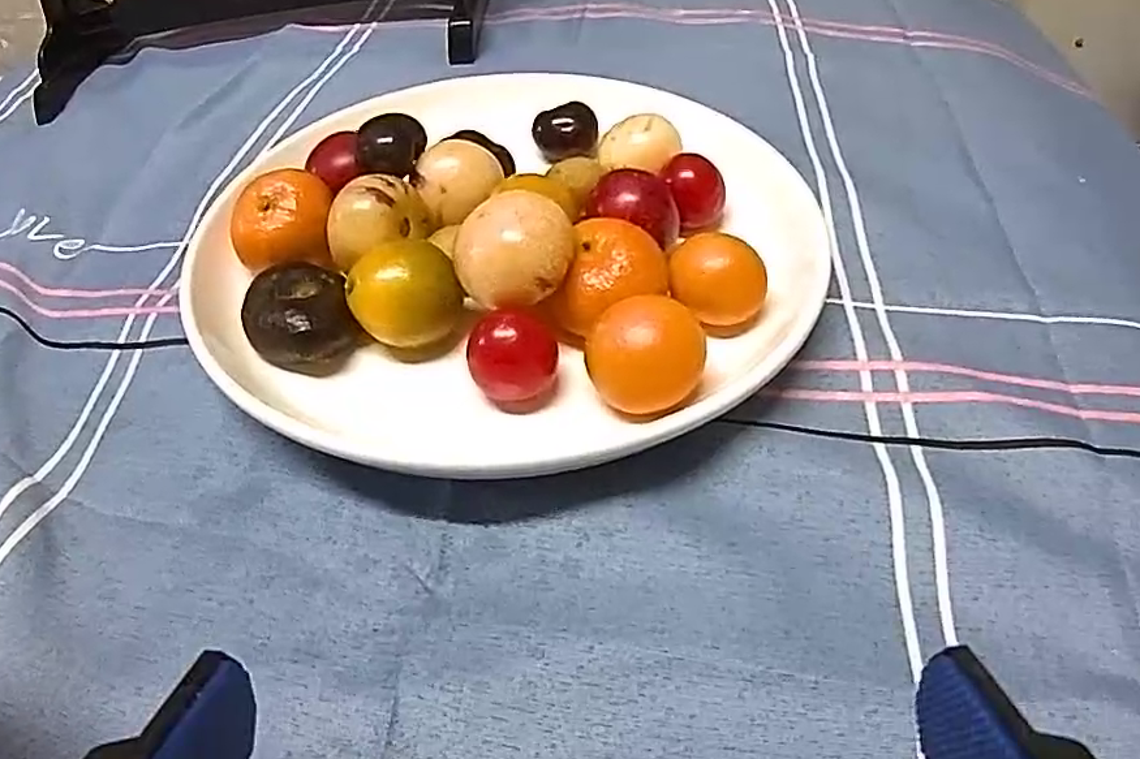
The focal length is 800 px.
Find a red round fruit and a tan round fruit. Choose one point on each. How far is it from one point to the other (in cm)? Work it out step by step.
Red round fruit: pixel (510, 352), depth ≈ 25.9 cm
Tan round fruit: pixel (517, 234), depth ≈ 26.5 cm
Offset across the image ≈ 4.1 cm
Depth offset = 26.5 - 25.9 = 0.6 cm
Distance = √(offset across the image² + depth offset²) = √(4.1² + 0.6²) = 4.1 cm
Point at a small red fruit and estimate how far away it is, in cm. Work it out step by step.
Pixel: (626, 193)
Edges: (595, 185), (680, 220)
Apparent span = √((680 - 595)² + (220 - 185)²) = 92 px
True span ≈ 3.6 cm
Distance = focal length · true span / apparent span = 800 · 3.6 / 92 = 31.3 cm
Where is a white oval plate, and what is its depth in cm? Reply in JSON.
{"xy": [408, 417], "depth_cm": 27.4}
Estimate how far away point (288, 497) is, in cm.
25.9
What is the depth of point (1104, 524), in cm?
23.6
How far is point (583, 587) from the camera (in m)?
0.235
